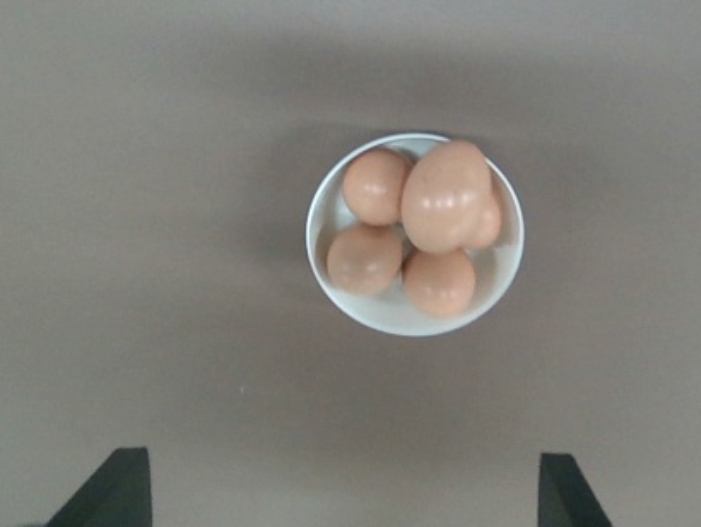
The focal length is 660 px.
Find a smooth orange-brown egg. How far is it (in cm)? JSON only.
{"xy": [365, 252], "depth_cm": 36.2}
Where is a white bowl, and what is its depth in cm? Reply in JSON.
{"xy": [387, 312], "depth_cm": 38.5}
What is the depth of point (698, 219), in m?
0.407
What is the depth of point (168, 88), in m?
0.378
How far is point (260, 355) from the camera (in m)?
0.441
